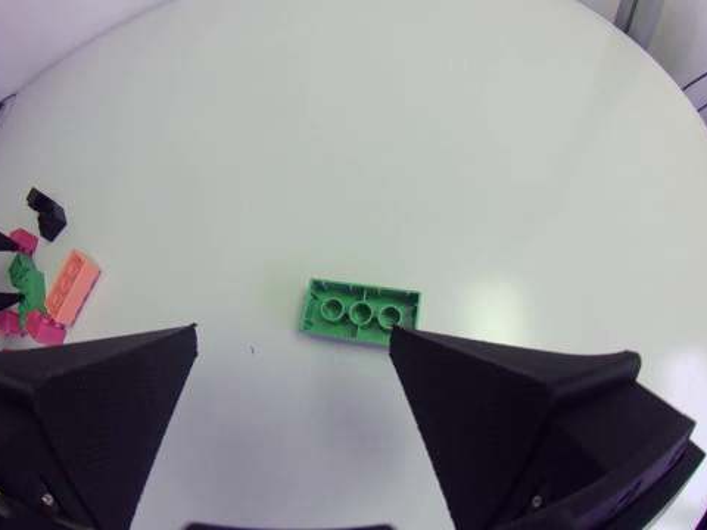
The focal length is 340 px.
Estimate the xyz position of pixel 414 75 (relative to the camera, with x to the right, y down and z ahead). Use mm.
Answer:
(61, -167, 264)

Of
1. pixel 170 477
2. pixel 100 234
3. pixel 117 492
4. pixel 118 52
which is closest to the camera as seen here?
pixel 117 492

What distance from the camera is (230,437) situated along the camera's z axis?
0.600 ft

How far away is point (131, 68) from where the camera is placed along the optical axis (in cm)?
34.8

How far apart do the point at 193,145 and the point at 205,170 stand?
3.8 centimetres

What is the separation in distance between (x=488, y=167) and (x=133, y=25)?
2.225 feet

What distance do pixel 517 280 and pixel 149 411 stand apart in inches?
8.08

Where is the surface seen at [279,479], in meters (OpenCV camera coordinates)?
(-0.040, 0.132, 0.172)

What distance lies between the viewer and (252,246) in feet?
0.740

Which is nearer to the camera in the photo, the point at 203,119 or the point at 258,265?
the point at 258,265

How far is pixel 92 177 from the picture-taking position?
0.278 meters

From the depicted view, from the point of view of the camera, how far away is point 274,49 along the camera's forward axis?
0.302 m

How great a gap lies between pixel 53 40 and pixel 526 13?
953 mm

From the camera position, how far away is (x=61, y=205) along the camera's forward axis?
0.897 feet

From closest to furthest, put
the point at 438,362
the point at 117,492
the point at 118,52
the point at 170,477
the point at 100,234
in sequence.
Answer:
the point at 117,492 → the point at 438,362 → the point at 170,477 → the point at 100,234 → the point at 118,52

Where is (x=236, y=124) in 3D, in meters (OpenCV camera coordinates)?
(-0.102, -0.126, 0.268)

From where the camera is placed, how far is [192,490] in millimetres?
170

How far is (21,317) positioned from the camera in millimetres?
207

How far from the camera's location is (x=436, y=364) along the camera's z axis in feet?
0.290

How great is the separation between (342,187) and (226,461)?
20.3 centimetres

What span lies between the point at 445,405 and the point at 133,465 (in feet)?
0.273

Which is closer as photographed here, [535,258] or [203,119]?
[535,258]

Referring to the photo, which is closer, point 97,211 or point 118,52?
point 97,211
